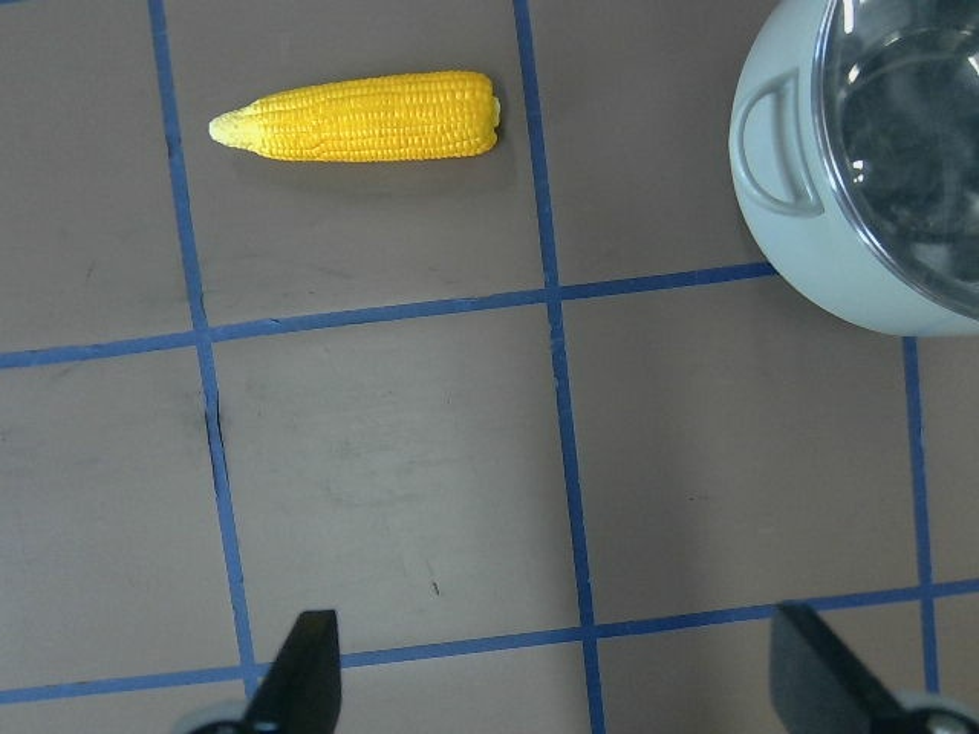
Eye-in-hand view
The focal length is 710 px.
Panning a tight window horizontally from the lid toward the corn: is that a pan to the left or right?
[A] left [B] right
[A] left
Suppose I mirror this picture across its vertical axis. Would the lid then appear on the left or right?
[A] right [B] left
[B] left
